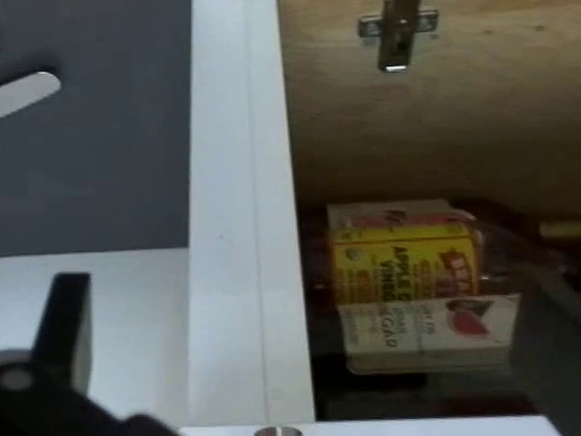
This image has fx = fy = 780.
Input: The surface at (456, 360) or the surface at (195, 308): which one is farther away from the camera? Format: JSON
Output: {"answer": "surface at (456, 360)"}
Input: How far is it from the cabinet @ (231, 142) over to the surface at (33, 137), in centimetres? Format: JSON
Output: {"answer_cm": 26}
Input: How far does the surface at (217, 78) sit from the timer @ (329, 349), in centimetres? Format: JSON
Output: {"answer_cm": null}
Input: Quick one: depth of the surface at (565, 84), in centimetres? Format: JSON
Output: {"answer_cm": 56}
